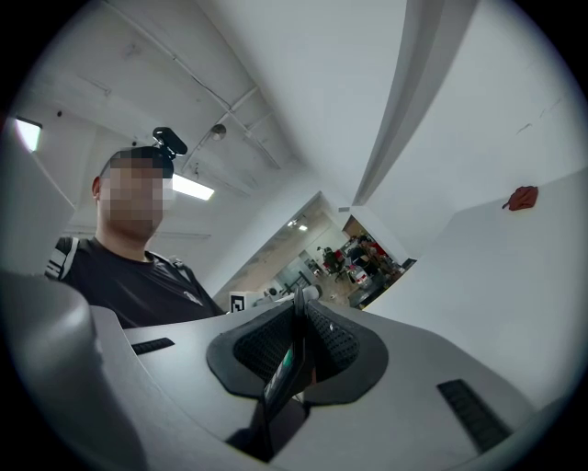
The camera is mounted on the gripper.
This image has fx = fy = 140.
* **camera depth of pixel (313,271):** 4.7 metres
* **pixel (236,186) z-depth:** 2.2 metres
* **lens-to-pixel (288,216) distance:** 2.4 metres
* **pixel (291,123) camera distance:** 1.3 metres
